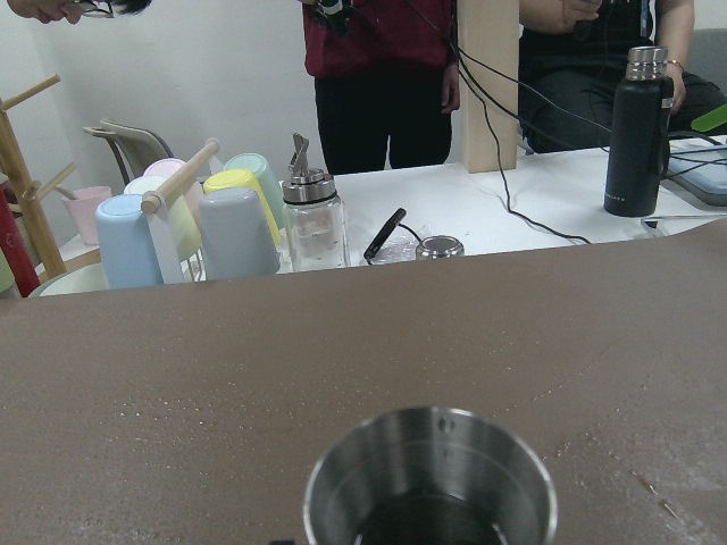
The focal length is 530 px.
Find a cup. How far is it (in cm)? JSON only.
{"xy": [433, 476], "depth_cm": 12.8}
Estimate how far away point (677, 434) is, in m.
0.26
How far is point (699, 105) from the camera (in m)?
1.22
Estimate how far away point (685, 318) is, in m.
0.34
